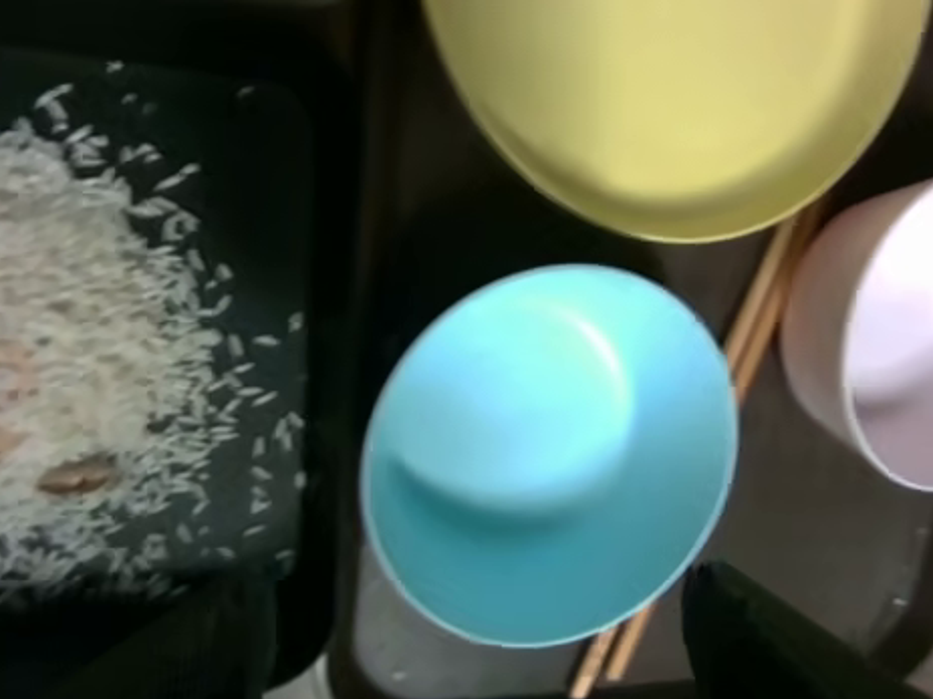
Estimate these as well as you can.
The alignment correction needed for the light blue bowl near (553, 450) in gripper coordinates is 3.0 cm to the right and 6.4 cm down.
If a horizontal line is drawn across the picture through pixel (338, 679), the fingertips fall above it.
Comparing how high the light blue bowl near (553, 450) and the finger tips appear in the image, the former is higher.
